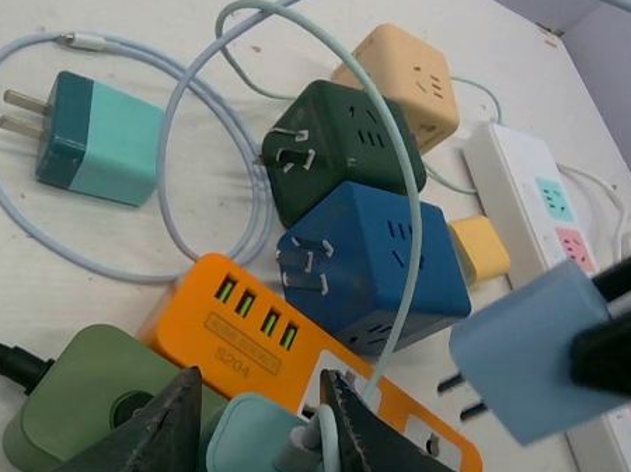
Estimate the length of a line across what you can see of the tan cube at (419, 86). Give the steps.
Actual span ≈ 7.4 cm
Endpoints: (379, 27), (452, 133)
Apparent span = sqrt((452 - 379)^2 + (133 - 27)^2) = 129 px
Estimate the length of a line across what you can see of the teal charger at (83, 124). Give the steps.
Actual span ≈ 4.4 cm
Endpoints: (67, 190), (94, 81)
Apparent span = sqrt((94 - 67)^2 + (190 - 81)^2) = 112 px
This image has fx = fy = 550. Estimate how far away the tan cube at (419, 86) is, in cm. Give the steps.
Distance from the camera = focal length * actual span / apparent span = 550 * 7.4 / 129 = 31.6 cm
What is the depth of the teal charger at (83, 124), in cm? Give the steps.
Distance from the camera = focal length * actual span / apparent span = 550 * 4.4 / 112 = 21.6 cm
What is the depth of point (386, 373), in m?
0.279
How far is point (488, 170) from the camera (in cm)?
39.8
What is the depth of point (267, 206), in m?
0.279
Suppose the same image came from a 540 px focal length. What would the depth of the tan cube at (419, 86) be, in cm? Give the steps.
Distance from the camera = focal length * actual span / apparent span = 540 * 7.4 / 129 = 31.0 cm
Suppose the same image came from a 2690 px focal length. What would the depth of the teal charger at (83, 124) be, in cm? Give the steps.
Distance from the camera = focal length * actual span / apparent span = 2690 * 4.4 / 112 = 105.7 cm
